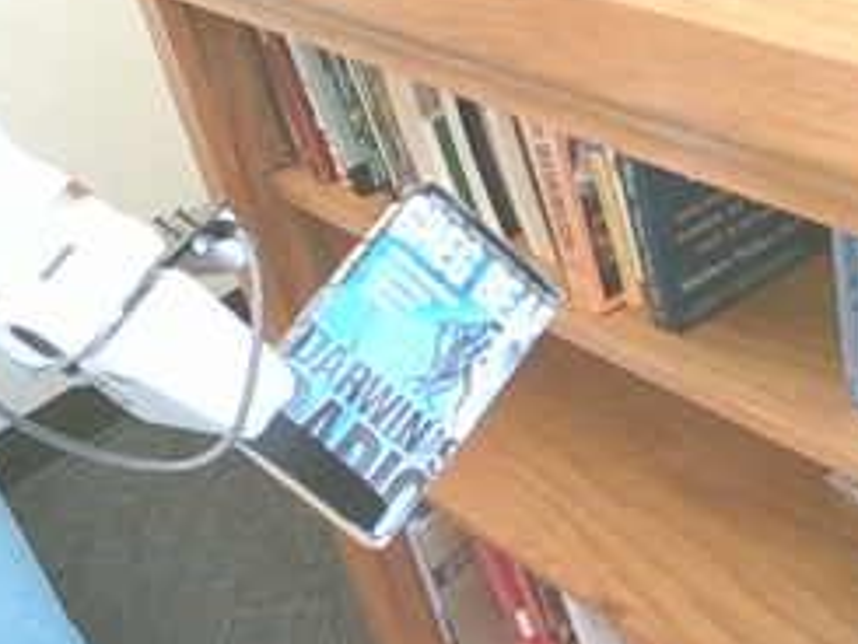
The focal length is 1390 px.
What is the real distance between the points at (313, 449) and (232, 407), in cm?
10.2
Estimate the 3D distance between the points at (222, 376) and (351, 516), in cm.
14.3
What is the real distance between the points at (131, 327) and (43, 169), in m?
0.10
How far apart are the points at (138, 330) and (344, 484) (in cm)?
15.9
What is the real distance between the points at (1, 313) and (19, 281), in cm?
1.5
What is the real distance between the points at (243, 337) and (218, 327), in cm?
1.1
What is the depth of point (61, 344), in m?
0.58
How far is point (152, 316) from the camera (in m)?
0.59
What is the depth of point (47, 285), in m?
0.60
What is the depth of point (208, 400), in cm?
59.4
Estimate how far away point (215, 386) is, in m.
0.60
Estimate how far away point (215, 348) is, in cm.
59.8
